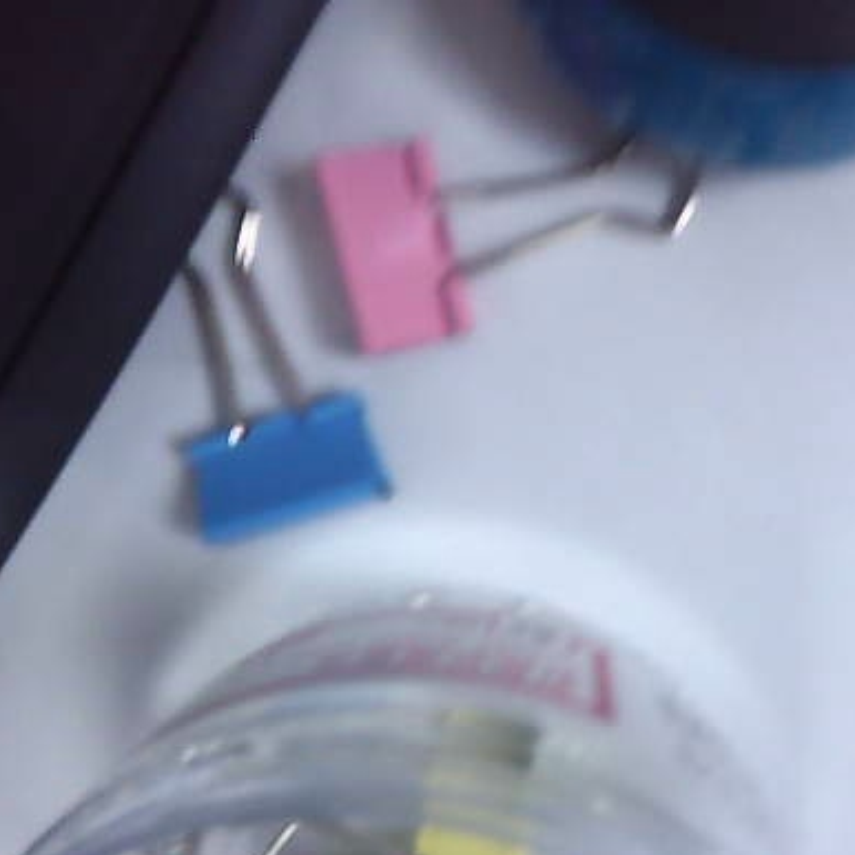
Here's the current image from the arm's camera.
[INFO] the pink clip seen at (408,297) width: 0.015 m
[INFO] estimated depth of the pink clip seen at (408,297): 0.128 m
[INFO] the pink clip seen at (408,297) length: 0.025 m
